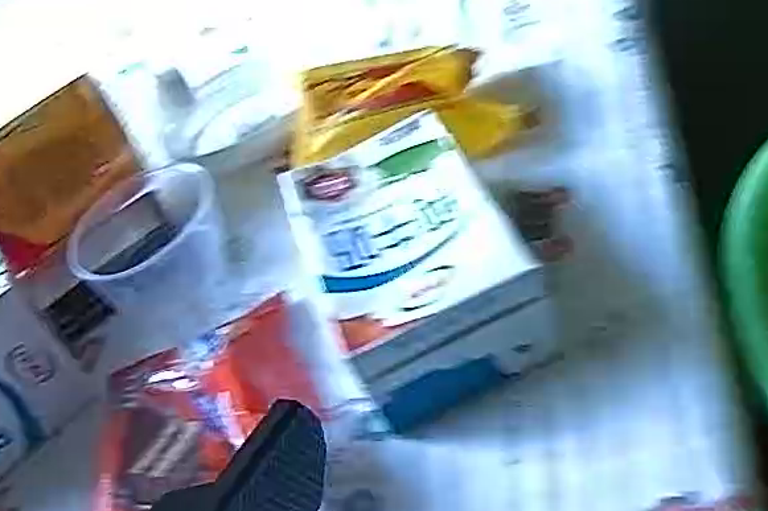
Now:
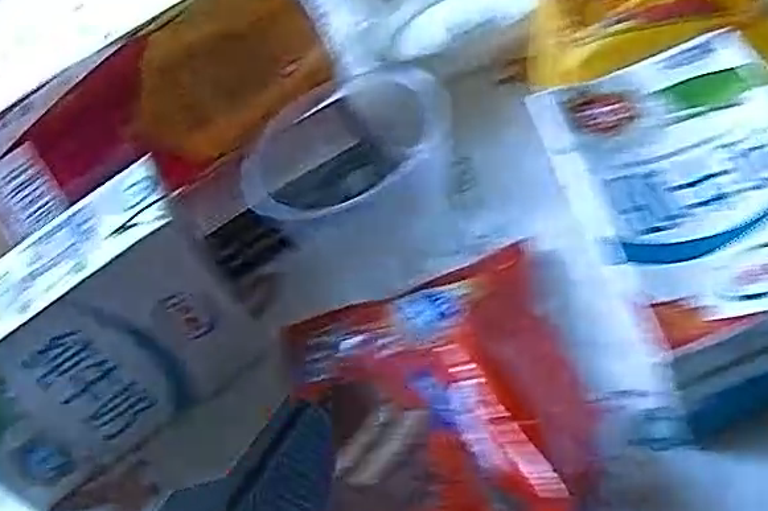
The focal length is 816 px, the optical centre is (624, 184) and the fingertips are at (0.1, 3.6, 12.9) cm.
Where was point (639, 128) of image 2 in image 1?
[355, 194]
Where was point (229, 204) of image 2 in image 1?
[62, 279]
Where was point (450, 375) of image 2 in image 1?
[215, 391]
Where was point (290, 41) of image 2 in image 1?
[104, 145]
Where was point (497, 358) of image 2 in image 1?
[256, 380]
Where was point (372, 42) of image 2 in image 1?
[175, 144]
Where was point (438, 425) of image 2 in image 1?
[210, 430]
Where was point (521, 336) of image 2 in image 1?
[276, 363]
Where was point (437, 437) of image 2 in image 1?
[209, 439]
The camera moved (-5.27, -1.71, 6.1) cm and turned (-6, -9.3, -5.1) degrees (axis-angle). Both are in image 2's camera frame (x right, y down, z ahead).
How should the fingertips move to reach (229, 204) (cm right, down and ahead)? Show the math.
Match in image 1: (62, 279)
Lens distortion: too large to triangulate
Estimated depth ≈ 26.8 cm
Right of the camera ≈ -14.1 cm
Down from the camera ≈ 0.7 cm
Offset = (right, down, depth) - fingertips = (-14.1, 0.7, 26.8) - (0.1, 3.6, 12.9) = (-14.2, -2.9, 13.9) cm
Between the fingers? no
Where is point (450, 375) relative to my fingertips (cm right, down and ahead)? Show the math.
Match in image 1: (215, 391)
Lens distortion: too large to triangulate
Estimated depth ≈ 19.9 cm
Right of the camera ≈ -4.4 cm
Down from the camera ≈ 4.8 cm
Offset = (right, down, depth) - fingertips = (-4.4, 4.8, 19.9) - (0.1, 3.6, 12.9) = (-4.5, 1.2, 7.0) cm
Between the fingers? no
